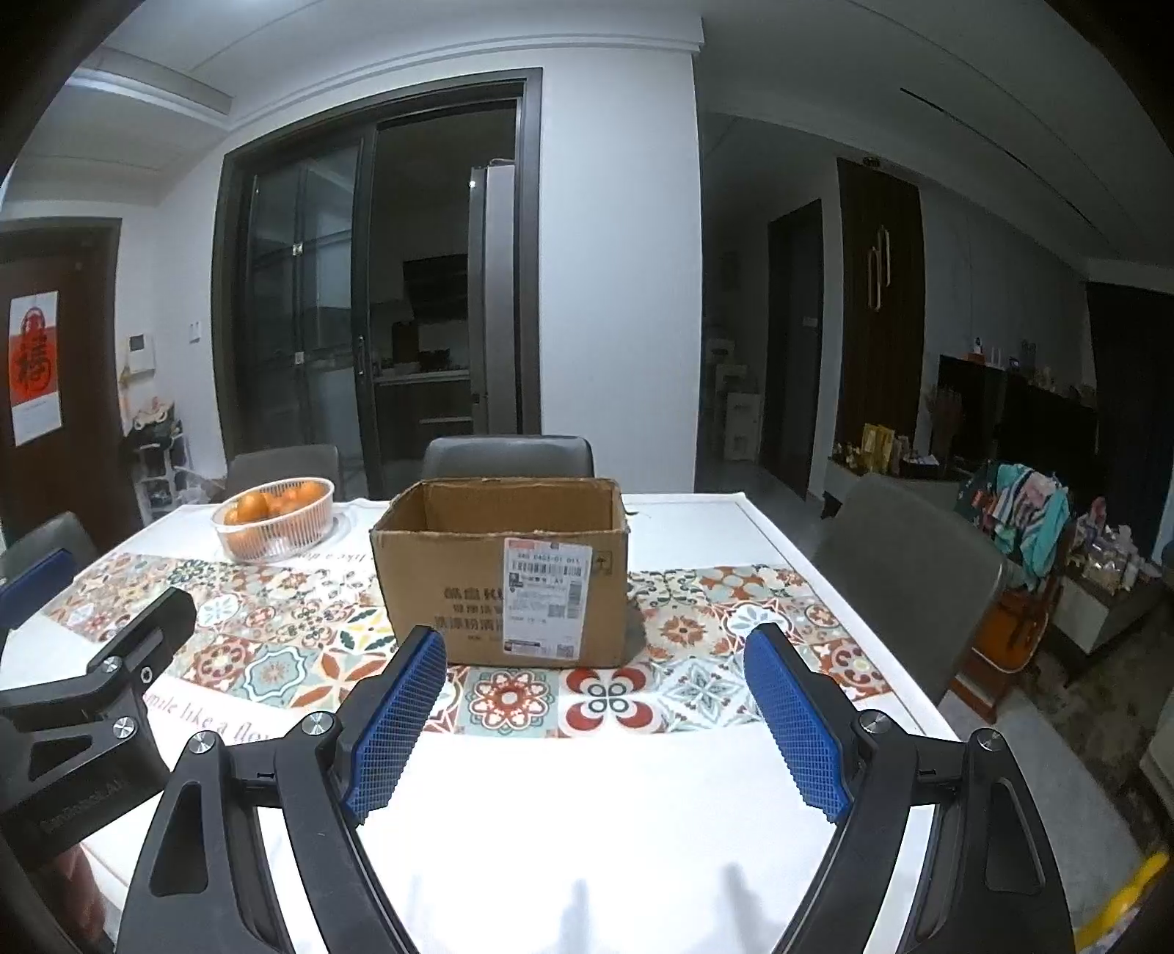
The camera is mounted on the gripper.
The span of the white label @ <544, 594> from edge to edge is 7.4 cm.
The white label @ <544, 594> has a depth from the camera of 39.3 cm.
